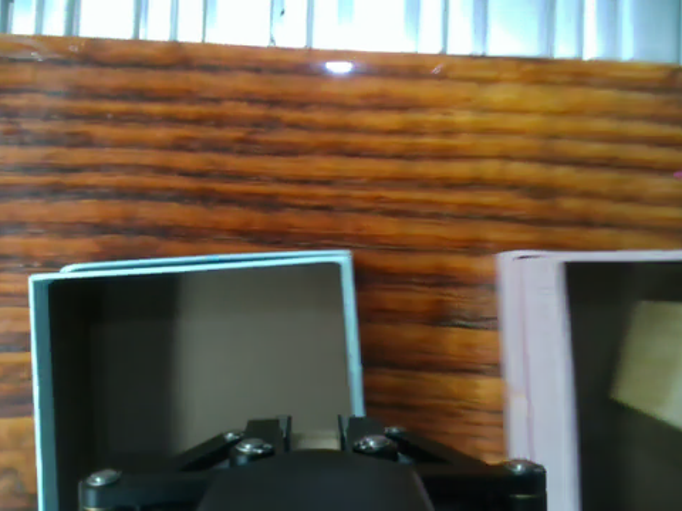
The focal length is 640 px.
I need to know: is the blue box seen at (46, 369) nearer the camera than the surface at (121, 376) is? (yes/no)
yes
